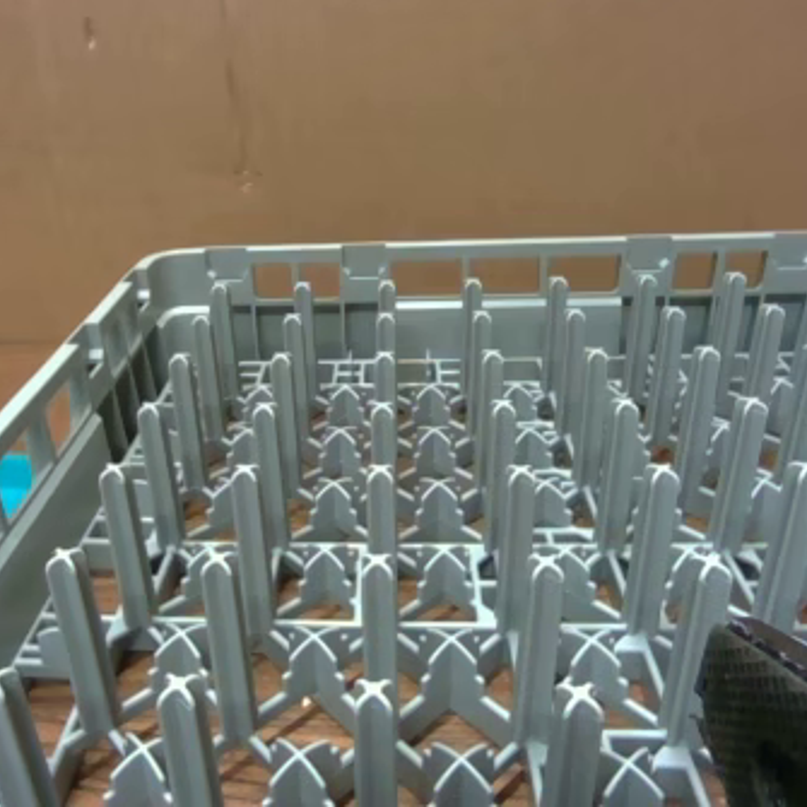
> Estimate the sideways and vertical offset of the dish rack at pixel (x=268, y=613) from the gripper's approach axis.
Go 2.8 centimetres left and 15.6 centimetres down.
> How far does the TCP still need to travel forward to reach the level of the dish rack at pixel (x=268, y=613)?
I'd say 18.2 centimetres.
